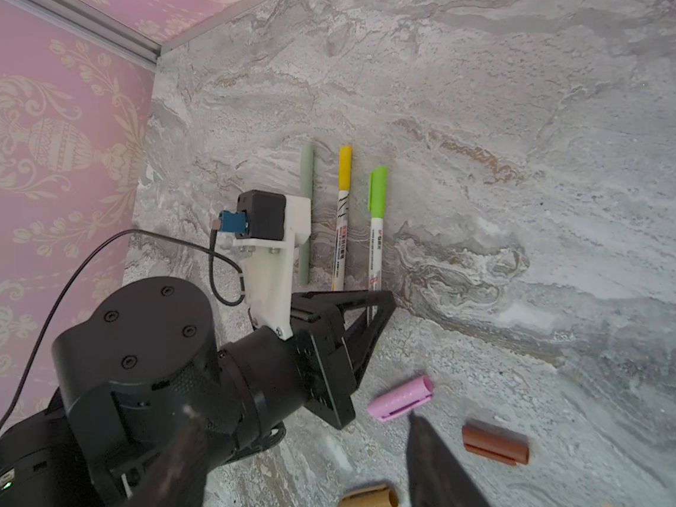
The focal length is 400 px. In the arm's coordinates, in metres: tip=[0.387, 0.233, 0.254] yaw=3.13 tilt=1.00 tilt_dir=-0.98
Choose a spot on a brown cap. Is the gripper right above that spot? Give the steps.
Brown cap: at (497, 447)
Where the gripper would land: (532, 375)
Gap right in the picture ~ -0.026 m
Gap up in the picture ~ -0.042 m
Picture right, in the arm's axes = (cos(yaw), sin(yaw)) = (cos(3.13), sin(3.13)) = (-1.000, 0.012)
Picture up, in the arm's axes = (-sin(yaw), cos(yaw)) = (-0.012, -1.000)
Move = gap right * picture right + gap up * picture up = -0.026 * (-1.000, 0.012) + (-0.042) * (-0.012, -1.000) = (0.027, 0.042) m
Goal = tip + move = (0.387, 0.233) + (0.027, 0.042) = (0.414, 0.275) m
Distance to move = sqrt(0.027**2 + 0.042**2) = 0.050 m
Lined up (within 0.02 m)? 0.050 >= 0.02, so no
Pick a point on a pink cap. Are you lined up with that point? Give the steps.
Pink cap: at (411, 395)
Where the gripper would land: (532, 375)
Gap right in the picture ~ -0.084 m
Gap up in the picture ~ -0.016 m
Picture right, in the arm's axes = (cos(yaw), sin(yaw)) = (cos(3.13), sin(3.13)) = (-1.000, 0.012)
Picture up, in the arm's axes = (-sin(yaw), cos(yaw)) = (-0.012, -1.000)
Move = gap right * picture right + gap up * picture up = -0.084 * (-1.000, 0.012) + (-0.016) * (-0.012, -1.000) = (0.084, 0.015) m
Goal = tip + move = (0.387, 0.233) + (0.084, 0.015) = (0.471, 0.248) m
Distance to move = sqrt(0.084**2 + 0.015**2) = 0.085 m
Lined up (within 0.02 m)? 0.085 >= 0.02, so no
